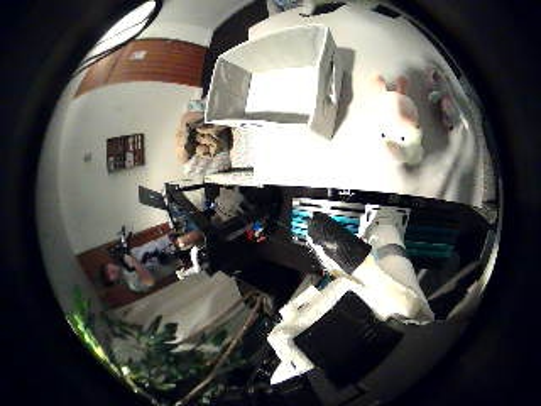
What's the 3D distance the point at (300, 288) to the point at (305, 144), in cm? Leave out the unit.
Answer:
121.0
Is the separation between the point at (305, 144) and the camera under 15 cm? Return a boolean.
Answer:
False
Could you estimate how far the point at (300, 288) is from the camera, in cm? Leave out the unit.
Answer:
101.6
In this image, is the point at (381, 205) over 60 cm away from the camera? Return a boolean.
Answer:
False
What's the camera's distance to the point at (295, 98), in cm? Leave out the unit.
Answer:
29.7
